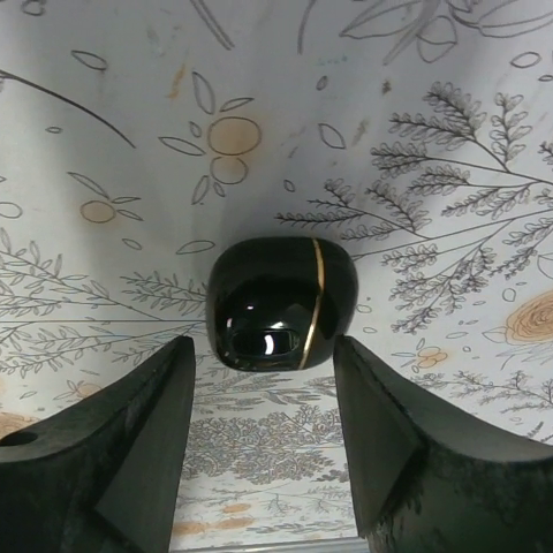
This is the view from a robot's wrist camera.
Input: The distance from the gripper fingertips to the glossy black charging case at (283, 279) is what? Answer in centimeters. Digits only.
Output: 2.2
